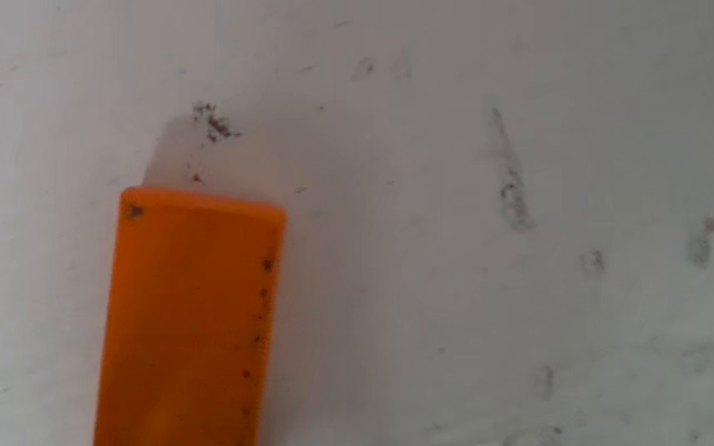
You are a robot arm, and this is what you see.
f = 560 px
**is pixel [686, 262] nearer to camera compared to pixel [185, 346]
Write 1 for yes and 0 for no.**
0

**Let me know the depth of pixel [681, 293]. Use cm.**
11.8 cm

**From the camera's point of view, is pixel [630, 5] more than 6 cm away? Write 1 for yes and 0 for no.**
1

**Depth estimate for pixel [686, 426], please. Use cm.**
12.1 cm

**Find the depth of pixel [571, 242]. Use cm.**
11.5 cm

